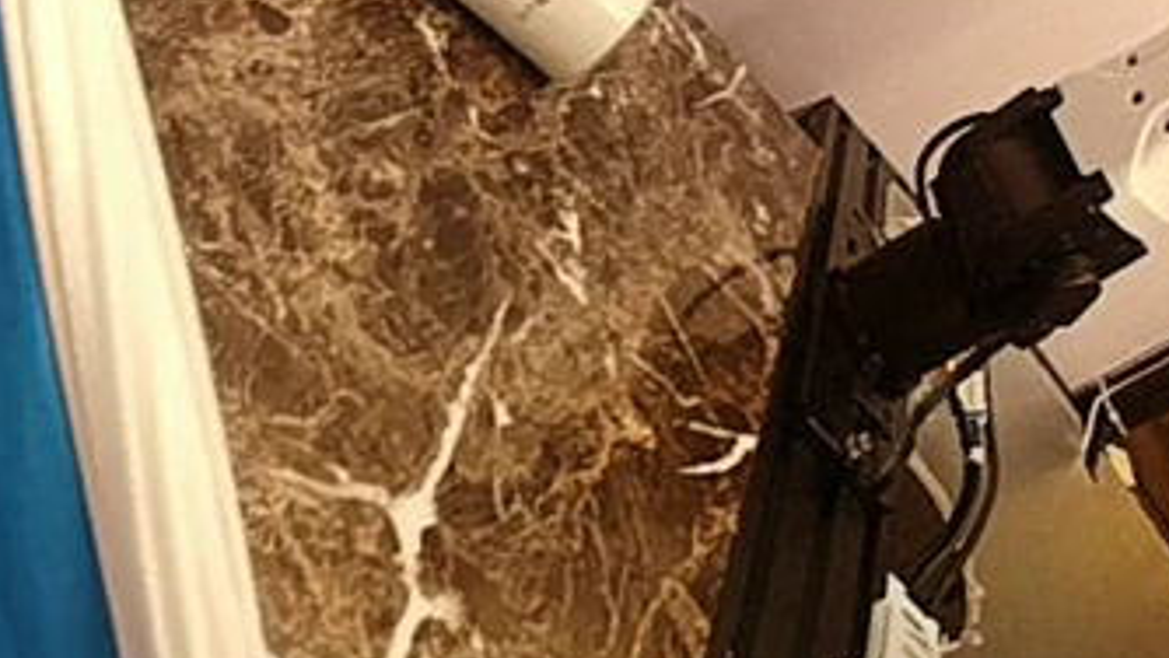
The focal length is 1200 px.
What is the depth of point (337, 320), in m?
0.339
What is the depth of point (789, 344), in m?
0.517
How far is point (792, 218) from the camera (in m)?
0.577
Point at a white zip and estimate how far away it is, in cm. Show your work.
Position in the image: (113, 264)
Edge pixels: (83, 468), (225, 442)
Apparent size = √((225 - 83)² + (468 - 442)²) = 144 px
Actual size ≈ 1.6 cm
Depth = focal length × actual size / apparent size = 1200 × 1.6 / 144 = 13.3 cm
